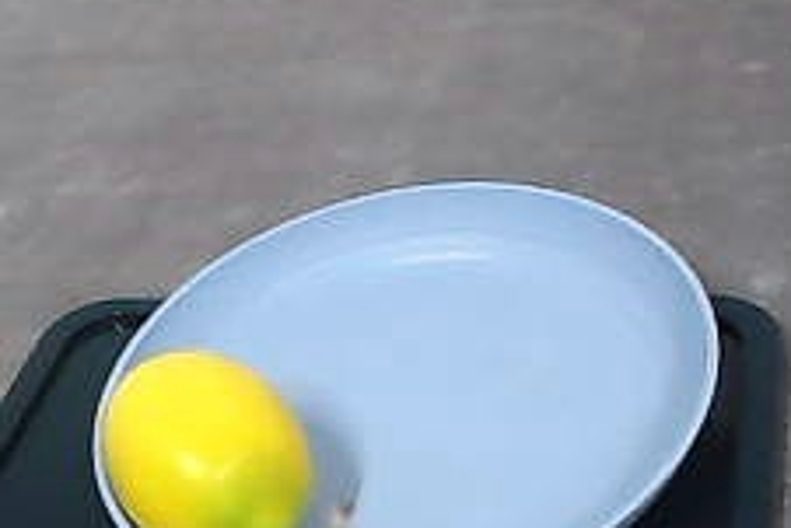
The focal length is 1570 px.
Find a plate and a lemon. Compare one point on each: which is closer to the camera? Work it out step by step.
Plate: at (484, 351), depth ≈ 52.8 cm
Lemon: at (204, 449), depth ≈ 45.2 cm
Comparison: 45.2 < 52.8
Closer: lemon
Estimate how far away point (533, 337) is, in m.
0.525
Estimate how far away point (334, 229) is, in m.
0.573
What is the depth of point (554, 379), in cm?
50.8
